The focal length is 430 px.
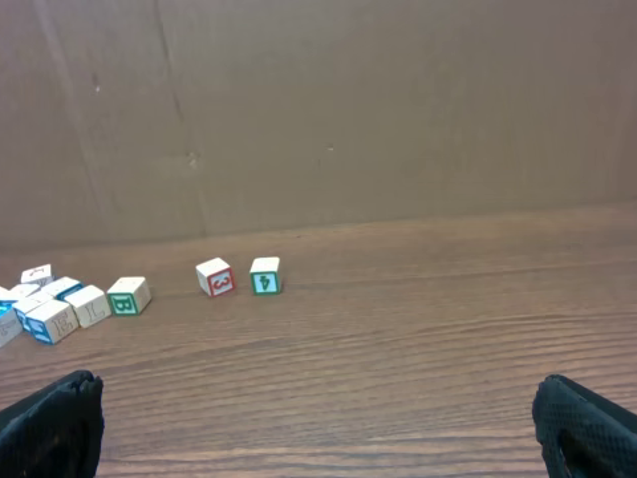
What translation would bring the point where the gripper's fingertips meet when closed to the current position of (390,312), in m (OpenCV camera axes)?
(0.071, 0.040, 0.337)

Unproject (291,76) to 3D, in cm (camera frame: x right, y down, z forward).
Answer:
(-3.4, -20.8, 55.1)

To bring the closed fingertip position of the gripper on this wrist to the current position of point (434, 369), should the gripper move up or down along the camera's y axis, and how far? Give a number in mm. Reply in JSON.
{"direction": "down", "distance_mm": 73}

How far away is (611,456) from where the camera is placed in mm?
72

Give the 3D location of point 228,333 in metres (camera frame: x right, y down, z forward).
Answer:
(-0.088, 0.093, 0.426)

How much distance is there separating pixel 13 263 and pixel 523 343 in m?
0.672

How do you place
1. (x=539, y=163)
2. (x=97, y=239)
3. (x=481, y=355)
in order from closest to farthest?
(x=481, y=355), (x=539, y=163), (x=97, y=239)

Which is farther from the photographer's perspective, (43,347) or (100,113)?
(100,113)

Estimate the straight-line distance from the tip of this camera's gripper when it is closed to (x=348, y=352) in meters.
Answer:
0.297

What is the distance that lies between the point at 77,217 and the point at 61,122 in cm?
13.9

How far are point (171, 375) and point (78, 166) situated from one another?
376 millimetres

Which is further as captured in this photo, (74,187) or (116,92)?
(74,187)

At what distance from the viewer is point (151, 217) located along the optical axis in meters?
0.641

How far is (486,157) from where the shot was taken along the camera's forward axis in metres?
0.599

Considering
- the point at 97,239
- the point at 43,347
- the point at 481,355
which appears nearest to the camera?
the point at 481,355

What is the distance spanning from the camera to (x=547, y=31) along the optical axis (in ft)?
1.727

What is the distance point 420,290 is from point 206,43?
1.290ft

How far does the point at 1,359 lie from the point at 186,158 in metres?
0.314

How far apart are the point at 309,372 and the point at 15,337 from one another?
1.056ft

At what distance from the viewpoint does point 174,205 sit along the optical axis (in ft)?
2.075

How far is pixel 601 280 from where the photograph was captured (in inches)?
17.49

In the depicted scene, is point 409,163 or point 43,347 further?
point 409,163

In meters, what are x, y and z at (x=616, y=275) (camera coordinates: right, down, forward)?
(0.319, 0.039, 0.449)

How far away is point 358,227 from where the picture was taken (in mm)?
632

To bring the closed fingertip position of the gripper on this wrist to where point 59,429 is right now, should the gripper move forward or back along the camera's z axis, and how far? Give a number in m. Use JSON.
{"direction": "back", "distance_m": 0.019}

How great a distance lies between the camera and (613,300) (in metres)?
0.411

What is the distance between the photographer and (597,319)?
0.388 meters
